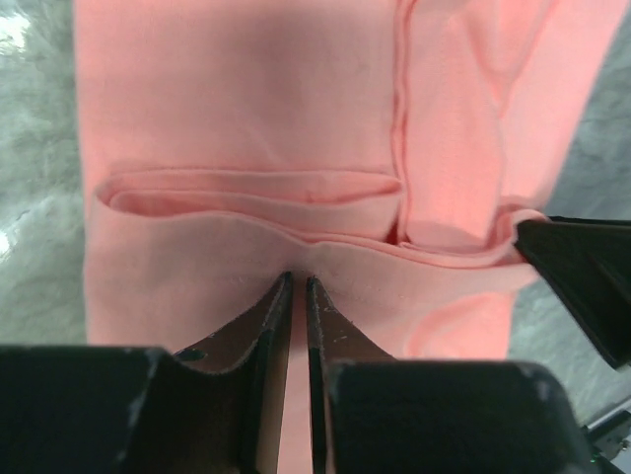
Estimate the extra distance from the camera to point <532, 28> compared with point <220, 29>.
[a] 9.2 cm
[b] 5.2 cm
[c] 16.4 cm

b

between the pink t-shirt at <247, 90> and point <397, 125> which is further from camera
[a] the pink t-shirt at <247, 90>
[b] point <397, 125>

b

Which would the camera see as farther away: point <142, 47> or point <425, 246>?
[a] point <142, 47>
[b] point <425, 246>

b

Point <574, 225> is how far from the camera?
[a] 7.0 cm
[b] 11.4 cm
[c] 4.3 cm
[d] 18.5 cm

d

What depth does the camera see point <223, 38> at?
[a] 11.8 cm
[b] 5.8 cm
[c] 23.9 cm
[d] 48.7 cm

a

Give the 3D distance separating the pink t-shirt at <247, 90> and point <425, 246>.
[a] 5.3 cm
[b] 2.8 cm
[c] 10.1 cm
[d] 1.4 cm

c

What is the distance between point <220, 29> and point <574, 225>, measured point to point?
[a] 36.1 cm
[b] 17.8 cm

b

Calculate the distance from point <223, 38> to point <142, 47>.
[a] 7.8 cm
[b] 2.4 cm
[c] 4.3 cm
[d] 1.3 cm

b

